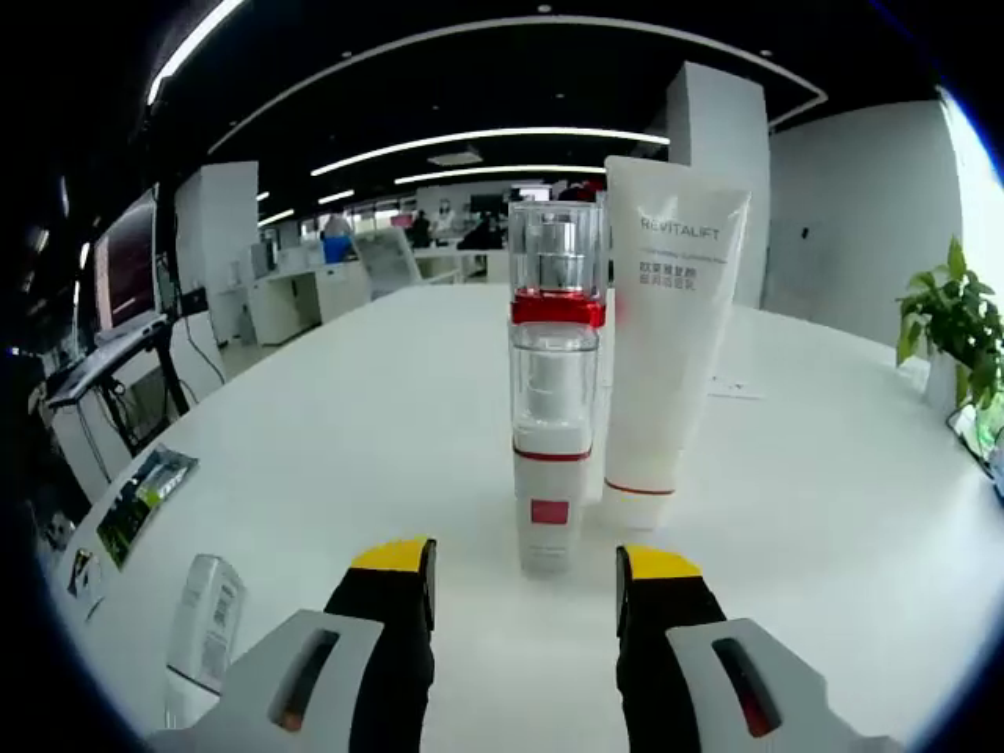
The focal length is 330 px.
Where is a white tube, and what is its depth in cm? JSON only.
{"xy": [678, 220], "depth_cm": 10.0}
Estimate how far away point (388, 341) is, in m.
0.476
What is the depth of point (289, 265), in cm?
239.2
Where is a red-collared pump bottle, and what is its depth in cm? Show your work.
Location: (556, 236)
Edges: (512, 387), (595, 386)
Size in pixels = sqrt((595 - 512)**2 + (387 - 386)**2) = 83 px
True size ~ 2.9 cm
Distance from the camera = focal length * true size / size in pixels = 330 * 2.9 / 83 = 11.5 cm
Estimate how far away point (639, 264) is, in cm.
10.9
